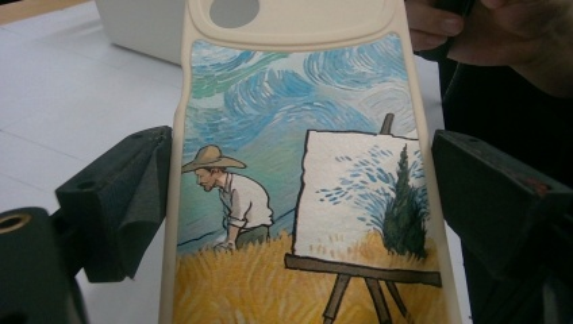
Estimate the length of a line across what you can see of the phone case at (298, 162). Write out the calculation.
Real span ≈ 7.7 cm
Endpoints: (172, 162), (431, 162)
Apparent span = 431 - 172 = 259 px
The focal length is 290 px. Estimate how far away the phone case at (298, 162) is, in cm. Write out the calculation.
Depth = focal length · real span / apparent span = 290 · 7.7 / 259 = 8.6 cm
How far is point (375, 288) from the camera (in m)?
0.08
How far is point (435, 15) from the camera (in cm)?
21.2
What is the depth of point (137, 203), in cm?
7.3
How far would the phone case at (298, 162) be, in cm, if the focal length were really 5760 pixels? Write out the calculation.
Depth = focal length · real span / apparent span = 5760 · 7.7 / 259 = 171.2 cm
